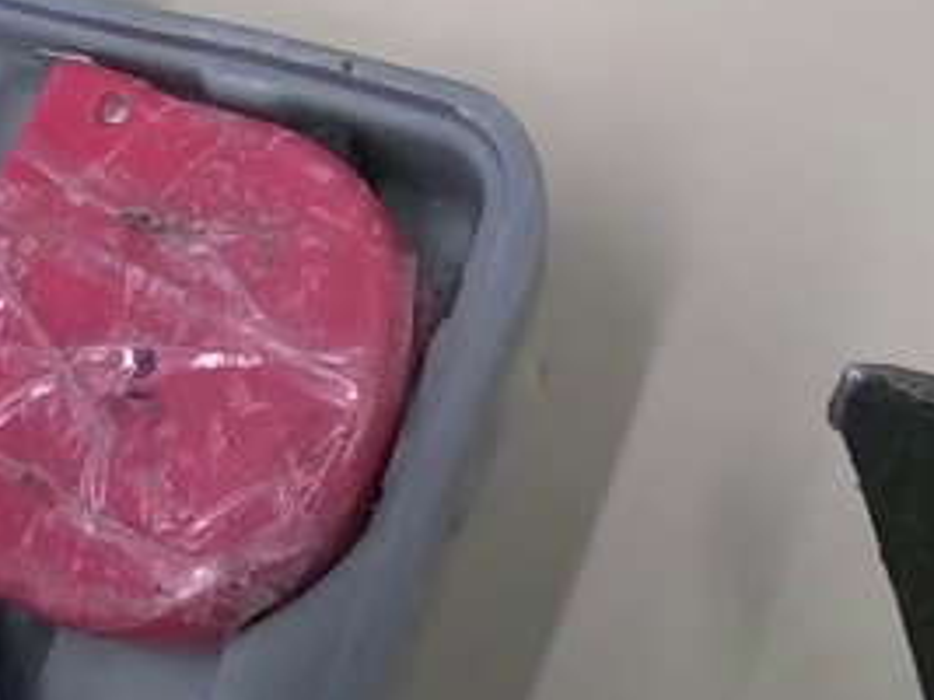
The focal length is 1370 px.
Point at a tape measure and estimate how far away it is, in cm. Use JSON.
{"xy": [173, 390], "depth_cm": 14.1}
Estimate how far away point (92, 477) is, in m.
0.14
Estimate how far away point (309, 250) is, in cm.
14.1
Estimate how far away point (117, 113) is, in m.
0.15
